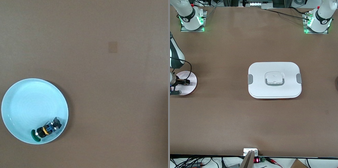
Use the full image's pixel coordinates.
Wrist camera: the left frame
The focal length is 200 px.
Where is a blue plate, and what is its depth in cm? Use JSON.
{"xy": [28, 107], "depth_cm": 55.7}
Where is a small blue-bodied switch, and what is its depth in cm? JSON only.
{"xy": [48, 128], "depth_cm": 53.1}
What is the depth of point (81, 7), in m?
0.517
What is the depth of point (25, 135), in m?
0.565
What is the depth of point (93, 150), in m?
0.578
